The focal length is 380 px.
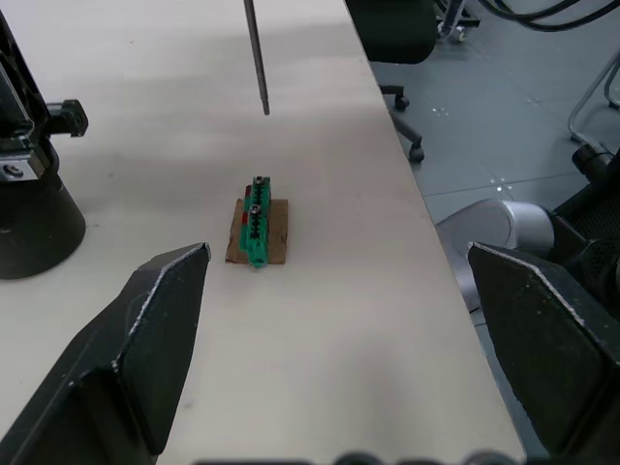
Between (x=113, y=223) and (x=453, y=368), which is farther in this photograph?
(x=113, y=223)

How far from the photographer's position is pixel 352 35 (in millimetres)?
341

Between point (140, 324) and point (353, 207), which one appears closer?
point (140, 324)

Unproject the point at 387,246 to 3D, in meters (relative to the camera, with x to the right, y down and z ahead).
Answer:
(0.037, 0.007, 0.180)

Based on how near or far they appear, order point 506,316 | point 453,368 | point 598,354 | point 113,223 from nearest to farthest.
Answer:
point 598,354 < point 506,316 < point 453,368 < point 113,223

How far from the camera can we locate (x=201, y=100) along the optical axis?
0.267 metres

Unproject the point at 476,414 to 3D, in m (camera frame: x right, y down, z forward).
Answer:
(0.057, 0.063, 0.130)

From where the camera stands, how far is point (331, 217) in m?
0.193

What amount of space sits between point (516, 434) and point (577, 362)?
85 millimetres

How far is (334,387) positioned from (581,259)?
0.848 feet

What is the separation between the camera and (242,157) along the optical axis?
0.225m

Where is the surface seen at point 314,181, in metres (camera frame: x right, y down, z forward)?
(0.003, -0.027, 0.211)

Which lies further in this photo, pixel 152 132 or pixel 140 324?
pixel 152 132

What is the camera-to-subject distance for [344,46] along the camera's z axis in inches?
12.82

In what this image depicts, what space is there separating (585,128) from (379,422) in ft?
5.426

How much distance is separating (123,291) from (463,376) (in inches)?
4.79

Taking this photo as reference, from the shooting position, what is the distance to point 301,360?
143 millimetres

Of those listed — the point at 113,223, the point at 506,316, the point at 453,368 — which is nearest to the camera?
the point at 506,316

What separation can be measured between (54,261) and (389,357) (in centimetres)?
15.2

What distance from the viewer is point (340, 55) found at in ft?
1.028

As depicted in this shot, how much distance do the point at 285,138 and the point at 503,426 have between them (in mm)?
184

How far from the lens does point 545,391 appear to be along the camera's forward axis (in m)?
0.068

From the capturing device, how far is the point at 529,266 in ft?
0.245
